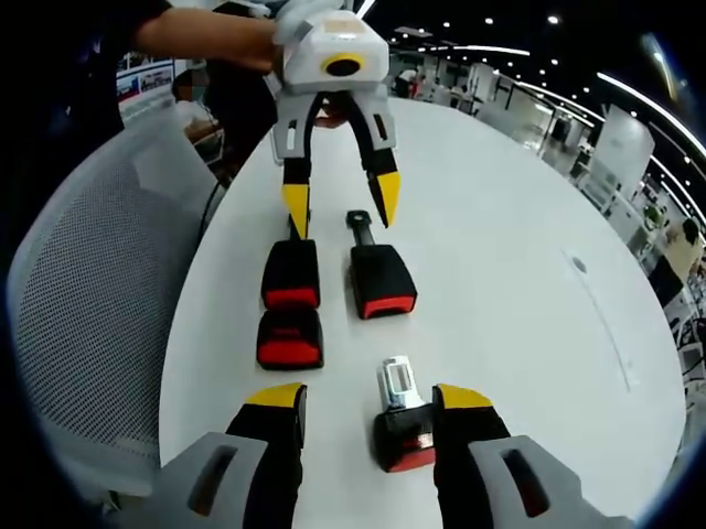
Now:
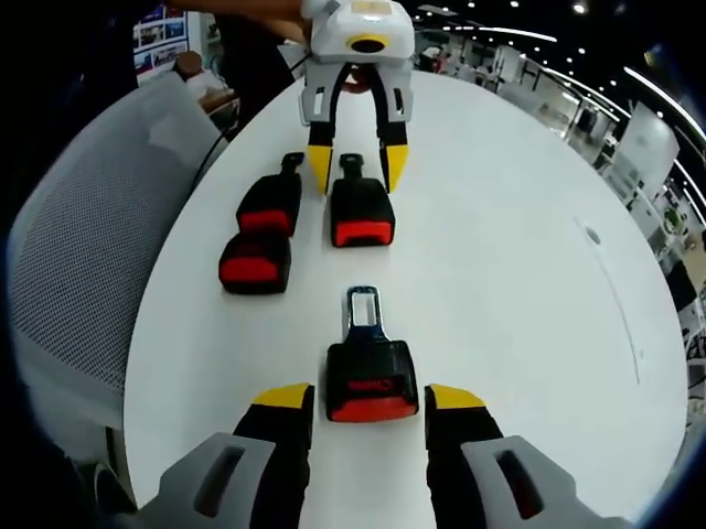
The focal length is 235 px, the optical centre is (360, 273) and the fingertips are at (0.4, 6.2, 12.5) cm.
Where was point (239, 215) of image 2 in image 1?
[264, 292]
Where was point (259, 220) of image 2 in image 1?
[287, 298]
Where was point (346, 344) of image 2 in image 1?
[389, 412]
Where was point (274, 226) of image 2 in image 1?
[302, 303]
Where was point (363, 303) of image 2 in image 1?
[397, 372]
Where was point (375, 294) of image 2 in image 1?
[406, 363]
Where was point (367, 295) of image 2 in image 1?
[400, 365]
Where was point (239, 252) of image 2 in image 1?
[276, 335]
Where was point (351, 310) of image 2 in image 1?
[388, 380]
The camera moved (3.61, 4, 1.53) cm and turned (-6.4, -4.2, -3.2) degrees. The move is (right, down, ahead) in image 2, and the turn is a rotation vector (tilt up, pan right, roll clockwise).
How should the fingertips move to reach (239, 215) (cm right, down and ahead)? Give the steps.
In image 1: (264, 292)
Lens distortion: too large to triangulate
Depth by eye ~ 17.6 cm
Right of the camera ~ -10.2 cm
Down from the camera ~ -4.9 cm
From the fingertips = (right, down, depth) - fingertips = (-10.2, -4.9, 17.6) - (0.4, 6.2, 12.5) = (-10.6, -11.1, 5.1) cm
Is that point where the fingertips would close? no
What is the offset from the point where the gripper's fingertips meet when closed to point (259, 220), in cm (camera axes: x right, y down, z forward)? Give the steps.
In image 1: (287, 298)
Lens distortion: too large to triangulate
Depth by eye ~ 18.0 cm
Right of the camera ~ -8.4 cm
Down from the camera ~ -4.4 cm
From the fingertips = (right, down, depth) - fingertips = (-8.4, -4.4, 18.0) - (0.4, 6.2, 12.5) = (-8.8, -10.6, 5.5) cm
Is that point where the fingertips would close? no
